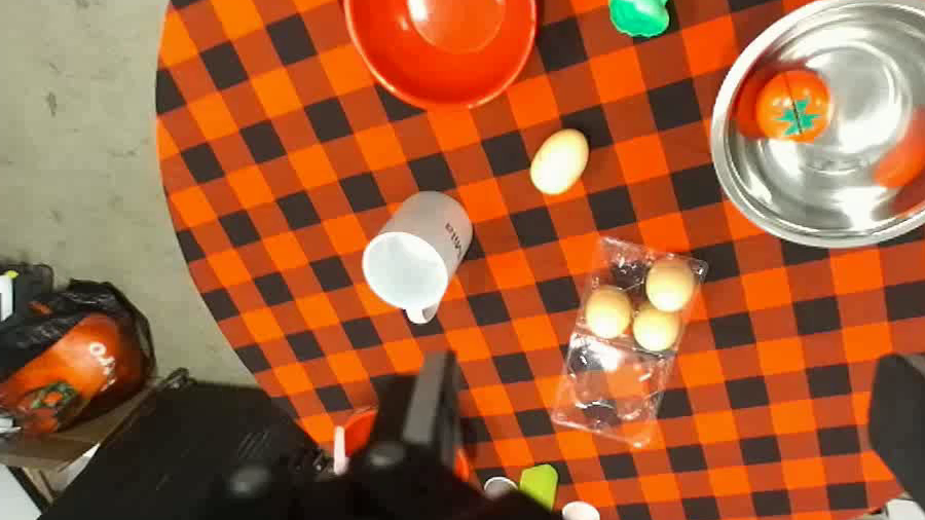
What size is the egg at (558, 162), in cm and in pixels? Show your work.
True size ~ 6.0 cm
Opposite edges: (535, 186), (584, 137)
Size in the image = sqrt((584 - 535)**2 + (186 - 137)**2) = 69 px
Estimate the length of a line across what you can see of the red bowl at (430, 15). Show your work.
True size ~ 16.0 cm
Opposite edges: (346, 15), (534, 15)
Size in the image = 534 - 346 = 188 px
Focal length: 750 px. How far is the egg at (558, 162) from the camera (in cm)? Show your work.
Distance from the camera = focal length * true size / size in the image = 750 * 6.0 / 69 = 65.2 cm
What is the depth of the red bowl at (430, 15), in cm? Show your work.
Distance from the camera = focal length * true size / size in the image = 750 * 16.0 / 188 = 63.8 cm
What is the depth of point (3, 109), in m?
1.808
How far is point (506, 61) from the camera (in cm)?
65.0
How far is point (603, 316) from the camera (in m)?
0.718
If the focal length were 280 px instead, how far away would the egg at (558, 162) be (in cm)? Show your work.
Distance from the camera = focal length * true size / size in the image = 280 * 6.0 / 69 = 24.3 cm
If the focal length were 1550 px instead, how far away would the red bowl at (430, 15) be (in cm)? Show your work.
Distance from the camera = focal length * true size / size in the image = 1550 * 16.0 / 188 = 131.9 cm
